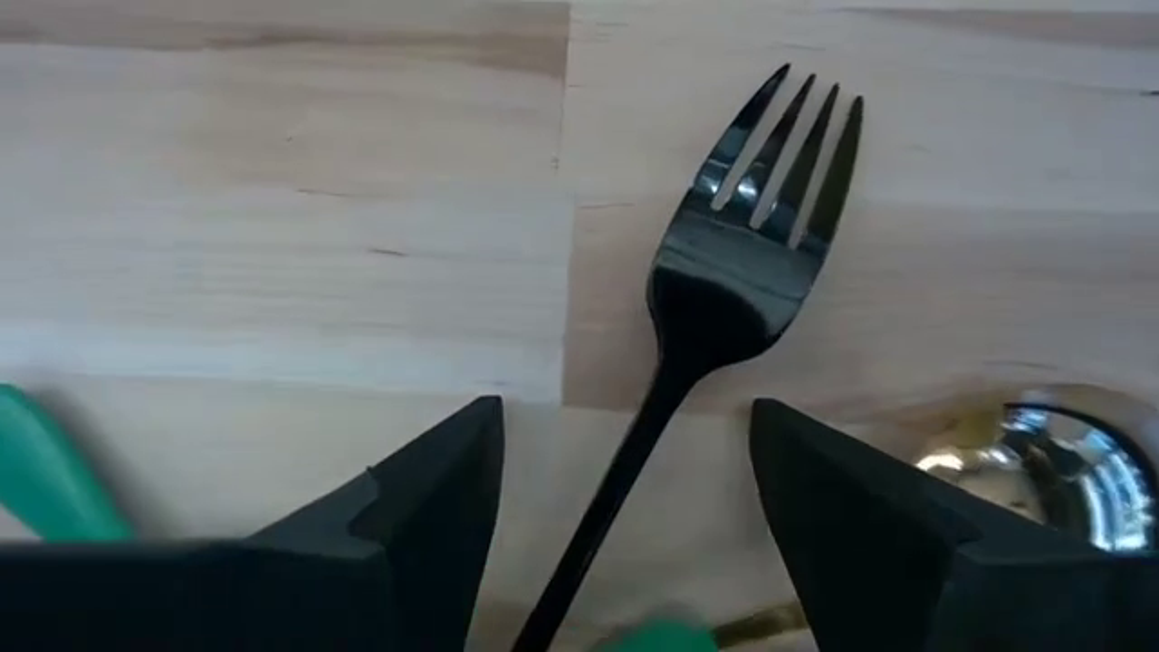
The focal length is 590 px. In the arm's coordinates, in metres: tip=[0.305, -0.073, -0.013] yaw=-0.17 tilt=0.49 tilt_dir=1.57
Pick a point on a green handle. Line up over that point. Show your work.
Green handle: at (55, 497)
Spot straight below the gripper: (632, 424)
Gap right in the picture ≈ -0.103 m
Gap up in the picture ≈ -0.013 m
Picture right, in the arm's axes = (cos(yaw), sin(yaw)) = (cos(-0.17), sin(-0.17)) = (0.986, -0.169)
Picture up, in the arm's axes = (-sin(yaw), cos(yaw)) = (0.169, 0.986)
Move = gap right × picture right + gap up × picture up = -0.103 × (0.986, -0.169) + (-0.013) × (0.169, 0.986) = (-0.104, 0.005) m
Goal = tip + move = (0.305, -0.073) + (-0.104, 0.005) = (0.201, -0.068) m
Distance to move = √((-0.104)² + 0.005²) = 0.104 m
Lined up before moving (within 0.02 m)? 0.104 ≥ 0.02, so no
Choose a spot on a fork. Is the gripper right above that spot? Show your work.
Fork: at (734, 268)
Spot straight below the gripper: (632, 424)
Gap right in the picture ≈ 0.018 m
Gap up in the picture ≈ 0.026 m
Picture right, in the arm's axes = (cos(yaw), sin(yaw)) = (cos(-0.17), sin(-0.17)) = (0.986, -0.169)
Picture up, in the arm's axes = (-sin(yaw), cos(yaw)) = (0.169, 0.986)
Move = gap right × picture right + gap up × picture up = 0.018 × (0.986, -0.169) + 0.026 × (0.169, 0.986) = (0.022, 0.023) m
Goal = tip + move = (0.305, -0.073) + (0.022, 0.023) = (0.327, -0.050) m
Distance to move = √(0.022² + 0.023²) = 0.032 m
Lined up (within 0.02 m)? 0.032 ≥ 0.02, so no
